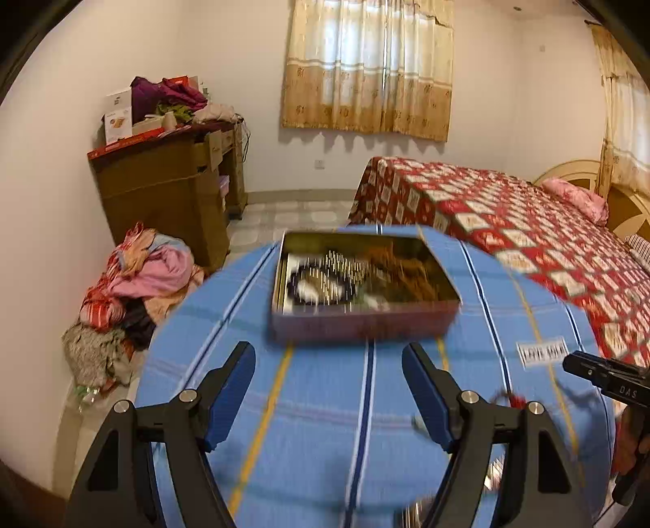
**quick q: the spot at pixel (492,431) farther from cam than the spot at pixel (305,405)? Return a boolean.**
false

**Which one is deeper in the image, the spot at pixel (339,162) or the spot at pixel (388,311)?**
spot at pixel (339,162)

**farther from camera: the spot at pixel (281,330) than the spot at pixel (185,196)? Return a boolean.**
false

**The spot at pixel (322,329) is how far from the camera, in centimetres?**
23.3

